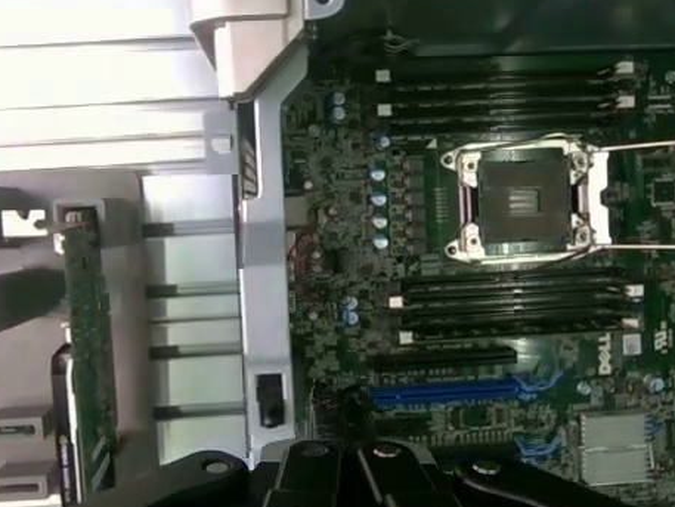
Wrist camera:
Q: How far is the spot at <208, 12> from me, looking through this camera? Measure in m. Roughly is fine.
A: about 0.20 metres
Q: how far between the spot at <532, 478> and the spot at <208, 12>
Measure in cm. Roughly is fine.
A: about 18 centimetres
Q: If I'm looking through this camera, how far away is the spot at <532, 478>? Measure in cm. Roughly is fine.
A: about 10 centimetres
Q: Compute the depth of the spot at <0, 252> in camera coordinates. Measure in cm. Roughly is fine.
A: about 36 centimetres
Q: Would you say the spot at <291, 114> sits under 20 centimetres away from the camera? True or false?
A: false
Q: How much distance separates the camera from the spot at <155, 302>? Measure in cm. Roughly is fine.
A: about 37 centimetres
